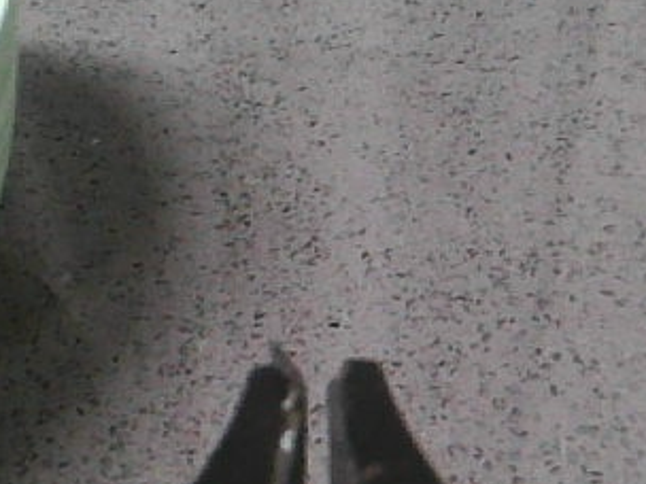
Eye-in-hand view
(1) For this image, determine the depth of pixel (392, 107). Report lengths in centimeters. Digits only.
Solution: 34.3
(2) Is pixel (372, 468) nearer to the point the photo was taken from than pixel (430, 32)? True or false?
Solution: True
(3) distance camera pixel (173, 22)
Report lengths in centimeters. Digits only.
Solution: 38.1
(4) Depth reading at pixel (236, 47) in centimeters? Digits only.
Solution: 36.8
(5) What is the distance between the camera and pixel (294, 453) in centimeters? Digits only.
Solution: 9.5
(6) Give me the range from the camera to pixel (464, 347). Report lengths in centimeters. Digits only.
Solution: 27.4
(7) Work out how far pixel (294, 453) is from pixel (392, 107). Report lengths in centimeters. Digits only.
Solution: 25.7
